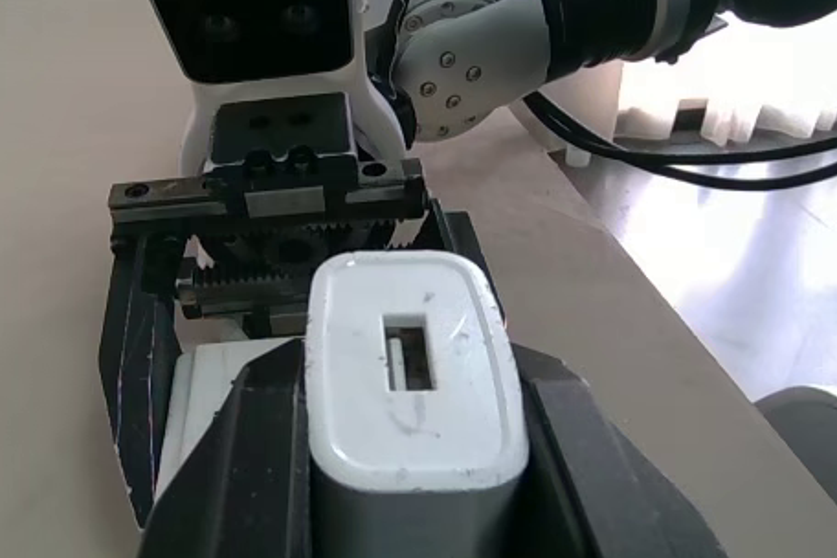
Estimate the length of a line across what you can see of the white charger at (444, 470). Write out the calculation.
Physical size ≈ 2.1 cm
Edges: (315, 474), (524, 468)
Size in the image = √((524 - 315)² + (474 - 468)²) = 209 px
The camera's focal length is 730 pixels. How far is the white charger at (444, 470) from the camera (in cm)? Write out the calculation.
Distance = focal length × physical size / size in the image = 730 × 2.1 / 209 = 7.3 cm
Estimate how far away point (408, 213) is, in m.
0.175
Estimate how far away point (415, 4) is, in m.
0.239
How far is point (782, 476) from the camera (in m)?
0.171
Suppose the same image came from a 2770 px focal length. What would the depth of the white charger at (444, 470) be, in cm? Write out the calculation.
Distance = focal length × physical size / size in the image = 2770 × 2.1 / 209 = 27.8 cm
